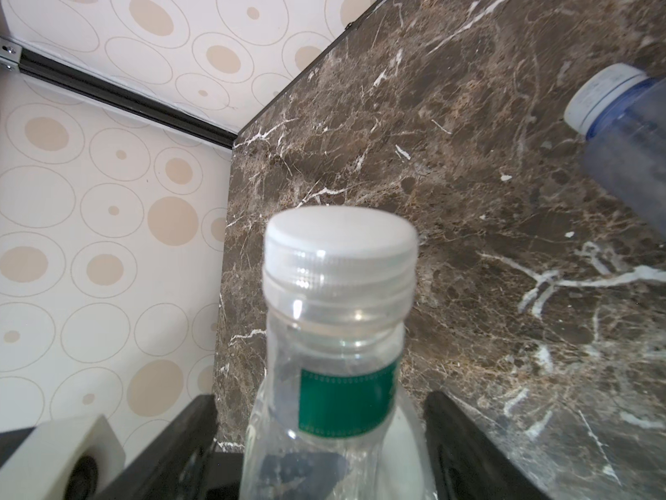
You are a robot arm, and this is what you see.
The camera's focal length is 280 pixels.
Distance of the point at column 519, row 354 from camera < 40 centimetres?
yes
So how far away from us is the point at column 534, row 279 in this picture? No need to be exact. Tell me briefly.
About 20 centimetres.
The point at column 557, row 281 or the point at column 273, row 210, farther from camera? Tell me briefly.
It would be the point at column 273, row 210.
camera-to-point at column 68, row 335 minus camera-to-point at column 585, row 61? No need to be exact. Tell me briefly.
29 centimetres more distance.
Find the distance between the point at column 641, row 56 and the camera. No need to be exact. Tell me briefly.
Roughly 17 centimetres.
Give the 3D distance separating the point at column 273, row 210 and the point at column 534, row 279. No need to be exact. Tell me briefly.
Estimated: 38 centimetres.
